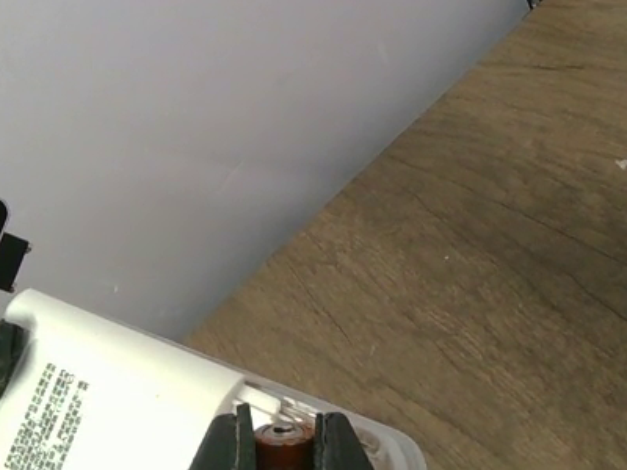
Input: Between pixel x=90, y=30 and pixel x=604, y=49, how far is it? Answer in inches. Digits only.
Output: 16.8
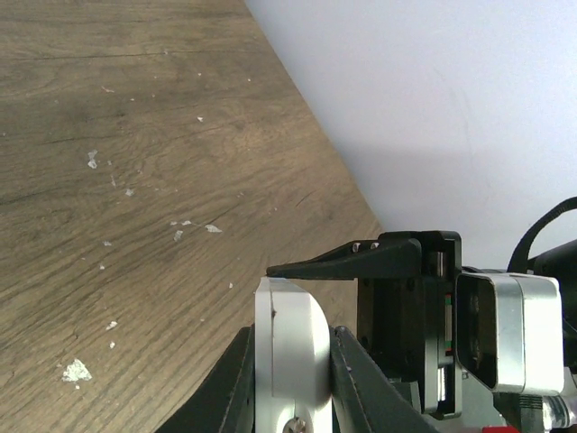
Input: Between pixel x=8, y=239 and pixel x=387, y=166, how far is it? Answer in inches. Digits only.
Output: 26.4
